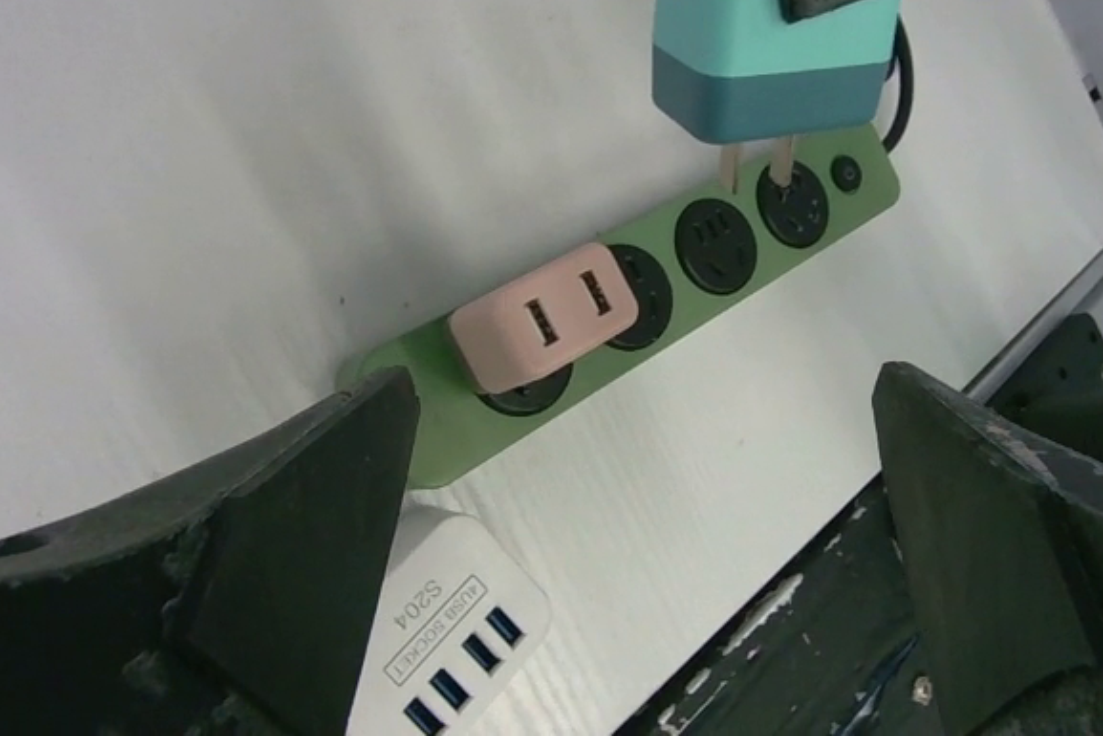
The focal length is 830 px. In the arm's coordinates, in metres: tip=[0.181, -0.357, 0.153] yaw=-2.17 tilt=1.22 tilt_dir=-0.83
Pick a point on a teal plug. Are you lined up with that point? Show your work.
Teal plug: at (763, 77)
Where the gripper would land if it went straight down: (448, 433)
Offset right in the image ≈ 0.008 m
Offset up in the image ≈ 0.050 m
Image right, in the arm's axes = (cos(yaw), sin(yaw)) = (cos(-2.17), sin(-2.17)) = (-0.564, -0.826)
Image up, in the arm's axes = (-sin(yaw), cos(yaw)) = (0.826, -0.564)
Move = offset right · image right + offset up · image up = 0.008 · (-0.564, -0.826) + 0.050 · (0.826, -0.564) = (0.037, -0.035) m
New position = tip + move = (0.181, -0.357) + (0.037, -0.035) = (0.218, -0.392) m
Length of the move = √(0.037² + (-0.035)²) = 0.051 m
Lined up (within 0.02 m)? 0.051 ≥ 0.02, so no
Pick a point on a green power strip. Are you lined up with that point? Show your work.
Green power strip: at (471, 429)
Where the gripper would land if it went straight down: (448, 433)
Offset right in the image ≈ 0.007 m
Offset up in the image ≈ 0.002 m
Image right, in the arm's axes = (cos(yaw), sin(yaw)) = (cos(-2.17), sin(-2.17)) = (-0.564, -0.826)
Image up, in the arm's axes = (-sin(yaw), cos(yaw)) = (0.826, -0.564)
Move = offset right · image right + offset up · image up = 0.007 · (-0.564, -0.826) + 0.002 · (0.826, -0.564) = (-0.002, -0.007) m
New position = tip + move = (0.181, -0.357) + (-0.002, -0.007) = (0.179, -0.364) m
Length of the move = √((-0.002)² + (-0.007)²) = 0.007 m
Lined up (within 0.02 m)? 0.007 < 0.02, so yes
